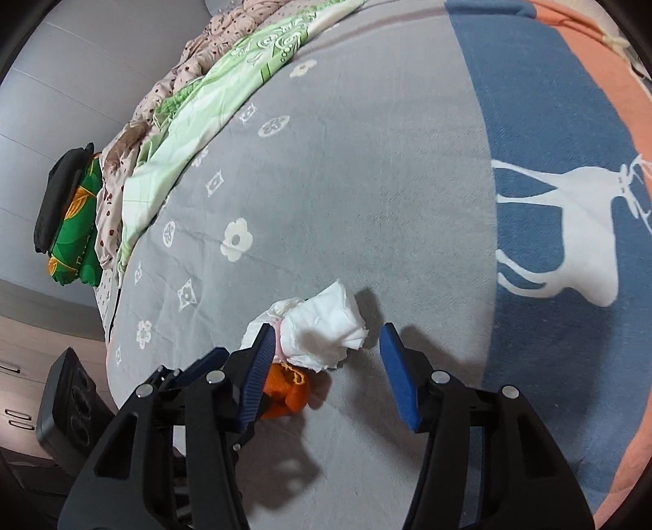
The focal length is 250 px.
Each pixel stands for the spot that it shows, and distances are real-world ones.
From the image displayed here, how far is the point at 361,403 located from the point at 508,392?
0.303ft

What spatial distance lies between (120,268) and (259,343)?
0.63 m

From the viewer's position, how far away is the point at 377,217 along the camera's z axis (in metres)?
0.16

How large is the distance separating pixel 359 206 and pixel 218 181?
0.22 meters

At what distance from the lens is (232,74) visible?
40.8 centimetres

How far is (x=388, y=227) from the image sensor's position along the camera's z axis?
158 mm

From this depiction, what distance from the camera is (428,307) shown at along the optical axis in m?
0.13

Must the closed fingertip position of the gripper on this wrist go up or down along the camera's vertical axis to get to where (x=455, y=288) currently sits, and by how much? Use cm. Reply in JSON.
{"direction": "up", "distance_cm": 2.4}

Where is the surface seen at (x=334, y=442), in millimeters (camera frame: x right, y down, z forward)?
(4, 116, 134)

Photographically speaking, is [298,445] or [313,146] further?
[313,146]

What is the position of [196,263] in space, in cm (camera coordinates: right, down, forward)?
(-16.1, -0.1, 27.8)

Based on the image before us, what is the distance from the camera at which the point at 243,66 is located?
0.39 m

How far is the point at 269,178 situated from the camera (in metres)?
0.24

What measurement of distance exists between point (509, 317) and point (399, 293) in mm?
66

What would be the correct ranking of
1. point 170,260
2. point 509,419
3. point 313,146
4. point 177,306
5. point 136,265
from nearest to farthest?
point 509,419 < point 313,146 < point 177,306 < point 170,260 < point 136,265

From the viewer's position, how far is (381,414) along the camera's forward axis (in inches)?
4.94

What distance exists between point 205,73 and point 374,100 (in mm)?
1021

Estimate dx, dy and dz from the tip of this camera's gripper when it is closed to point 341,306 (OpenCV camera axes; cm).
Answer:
(0.6, -1.4, 0.8)

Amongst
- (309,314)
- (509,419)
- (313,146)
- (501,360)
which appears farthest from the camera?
(313,146)

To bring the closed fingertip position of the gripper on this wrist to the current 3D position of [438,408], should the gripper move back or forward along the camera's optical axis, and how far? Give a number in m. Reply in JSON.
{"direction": "back", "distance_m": 0.063}

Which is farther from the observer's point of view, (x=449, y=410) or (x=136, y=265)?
(x=136, y=265)

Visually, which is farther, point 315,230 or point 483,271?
point 315,230

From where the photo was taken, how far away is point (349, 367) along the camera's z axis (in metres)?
0.15

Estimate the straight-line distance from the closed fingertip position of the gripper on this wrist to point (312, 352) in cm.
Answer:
2.1

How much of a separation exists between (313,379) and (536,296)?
146 mm

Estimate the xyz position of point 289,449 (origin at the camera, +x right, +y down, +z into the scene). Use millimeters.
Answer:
(-28, 136, 147)

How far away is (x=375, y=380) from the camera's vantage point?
135 mm
